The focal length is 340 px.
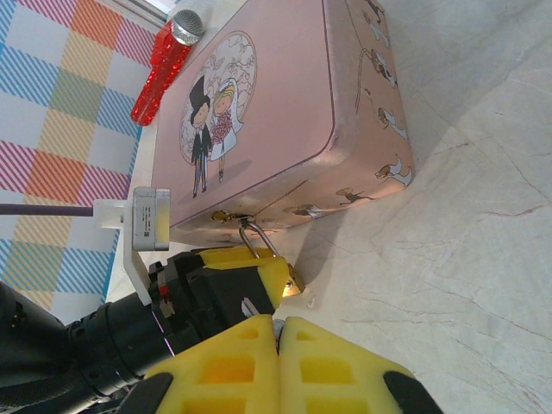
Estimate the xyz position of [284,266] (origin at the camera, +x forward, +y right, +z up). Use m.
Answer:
(0.256, 0.009, -0.044)

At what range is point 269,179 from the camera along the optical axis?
0.695ft

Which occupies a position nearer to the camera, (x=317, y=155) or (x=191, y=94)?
(x=317, y=155)

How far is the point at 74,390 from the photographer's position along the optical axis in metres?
0.209

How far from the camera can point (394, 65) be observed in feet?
0.860

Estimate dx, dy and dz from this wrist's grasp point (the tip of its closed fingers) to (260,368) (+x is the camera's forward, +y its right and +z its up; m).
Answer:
(-0.027, -0.004, 0.004)

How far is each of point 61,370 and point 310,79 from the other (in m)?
0.228

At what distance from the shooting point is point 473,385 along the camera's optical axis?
18.0 centimetres

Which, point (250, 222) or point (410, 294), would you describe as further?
point (250, 222)

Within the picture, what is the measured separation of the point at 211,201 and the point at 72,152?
0.567 meters

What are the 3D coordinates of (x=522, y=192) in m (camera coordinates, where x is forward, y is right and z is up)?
(0.182, 0.136, 0.008)

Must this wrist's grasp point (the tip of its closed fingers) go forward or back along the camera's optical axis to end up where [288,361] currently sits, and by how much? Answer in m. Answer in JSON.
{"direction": "back", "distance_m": 0.025}

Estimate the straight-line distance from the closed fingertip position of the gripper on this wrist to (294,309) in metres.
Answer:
0.201

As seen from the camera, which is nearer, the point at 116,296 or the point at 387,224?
the point at 387,224

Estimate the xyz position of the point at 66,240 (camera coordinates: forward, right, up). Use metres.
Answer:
(0.667, -0.407, -0.063)

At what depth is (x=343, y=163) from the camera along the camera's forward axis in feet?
0.625

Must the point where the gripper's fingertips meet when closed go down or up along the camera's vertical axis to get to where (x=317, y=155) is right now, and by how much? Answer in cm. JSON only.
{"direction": "up", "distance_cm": 6.4}

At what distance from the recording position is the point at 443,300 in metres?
0.200

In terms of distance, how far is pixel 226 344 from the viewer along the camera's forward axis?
0.245 ft

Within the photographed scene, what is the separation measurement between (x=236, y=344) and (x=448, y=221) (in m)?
0.179

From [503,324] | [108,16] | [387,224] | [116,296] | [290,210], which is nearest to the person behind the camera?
[503,324]

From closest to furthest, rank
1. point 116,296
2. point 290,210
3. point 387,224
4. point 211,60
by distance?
point 387,224, point 290,210, point 211,60, point 116,296

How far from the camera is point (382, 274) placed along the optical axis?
0.234 metres

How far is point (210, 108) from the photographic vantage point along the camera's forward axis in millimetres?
292

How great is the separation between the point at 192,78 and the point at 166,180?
105mm

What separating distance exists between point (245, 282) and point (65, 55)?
27.72 inches

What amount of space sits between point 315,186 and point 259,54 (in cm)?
11.1
